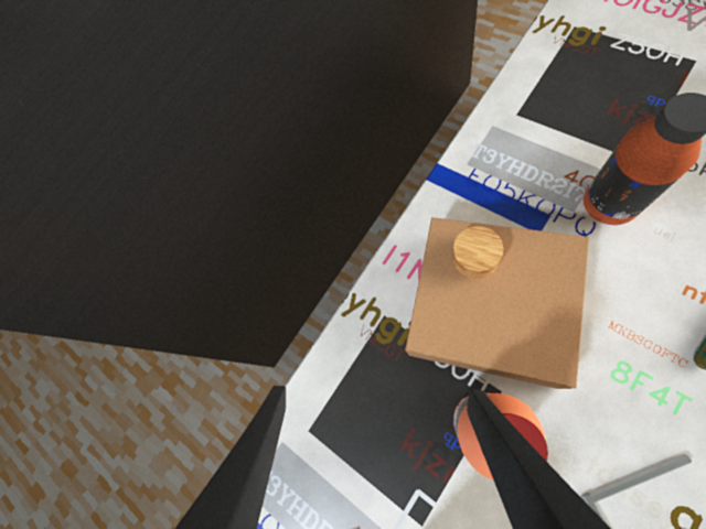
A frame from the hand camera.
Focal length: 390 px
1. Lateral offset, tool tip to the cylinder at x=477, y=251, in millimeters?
From here, 88 millimeters right.
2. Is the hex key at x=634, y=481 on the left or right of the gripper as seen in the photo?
The hex key at x=634, y=481? right.
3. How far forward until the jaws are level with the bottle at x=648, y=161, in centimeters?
Roughly 16.5 centimeters ahead of the tips.
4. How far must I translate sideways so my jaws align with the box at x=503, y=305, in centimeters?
Something like 11.0 centimeters right.
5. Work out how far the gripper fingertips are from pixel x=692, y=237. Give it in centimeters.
The fingertips are 36.1 centimeters from pixel x=692, y=237.
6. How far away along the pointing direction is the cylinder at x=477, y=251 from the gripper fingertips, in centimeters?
Looks like 17.7 centimeters.
